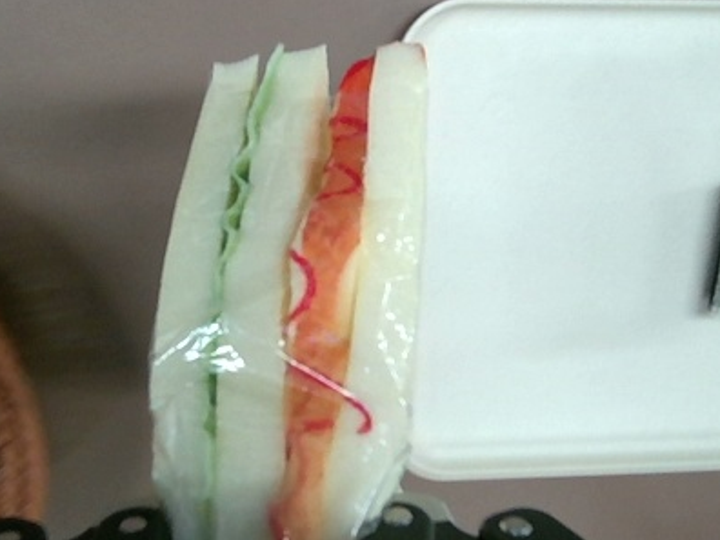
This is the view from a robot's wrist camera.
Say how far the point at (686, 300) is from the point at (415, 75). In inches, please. 11.5 in
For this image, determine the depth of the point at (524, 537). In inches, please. 4.4 in
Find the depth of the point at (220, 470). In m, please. 0.121 m
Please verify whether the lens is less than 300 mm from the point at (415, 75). yes
